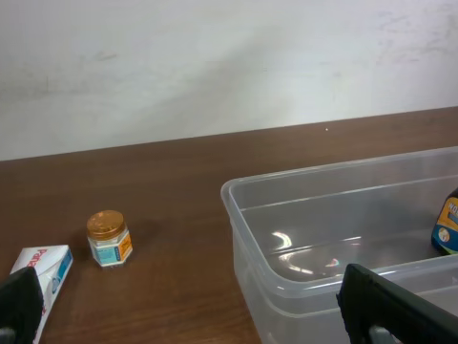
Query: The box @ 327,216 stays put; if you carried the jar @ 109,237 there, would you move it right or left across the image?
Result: right
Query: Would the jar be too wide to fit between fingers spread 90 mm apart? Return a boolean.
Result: false
